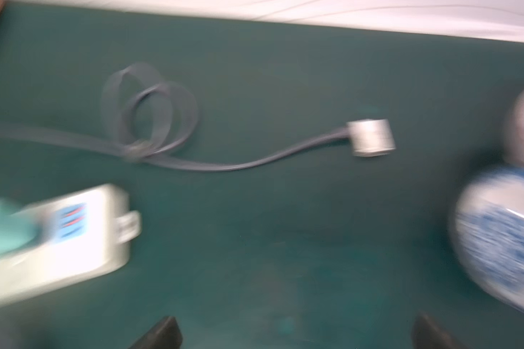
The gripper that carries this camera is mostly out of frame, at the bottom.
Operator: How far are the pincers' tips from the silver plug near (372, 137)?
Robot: Around 25.0 cm.
